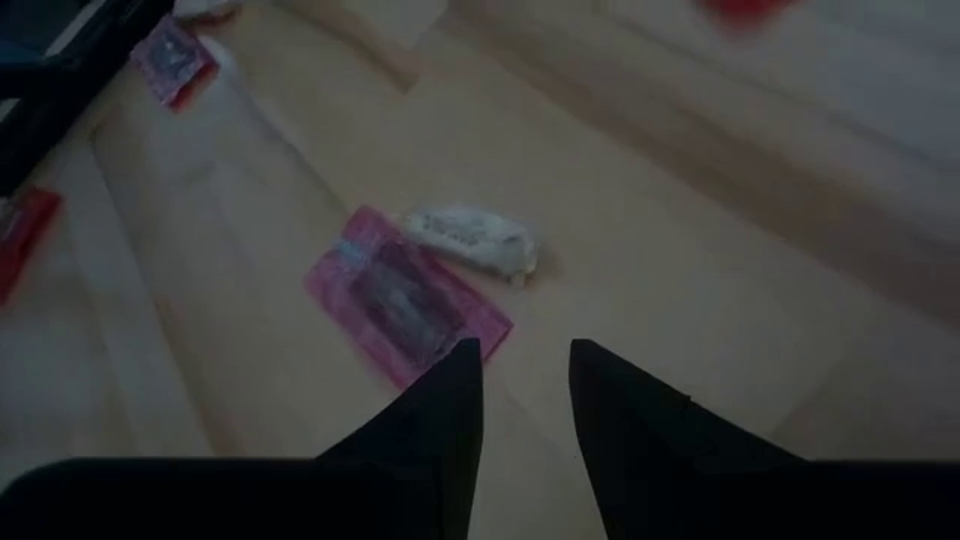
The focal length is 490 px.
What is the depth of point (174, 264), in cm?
32.0
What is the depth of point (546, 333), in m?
0.200
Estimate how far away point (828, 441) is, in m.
0.151
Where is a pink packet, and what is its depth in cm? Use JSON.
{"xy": [401, 305], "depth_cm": 23.1}
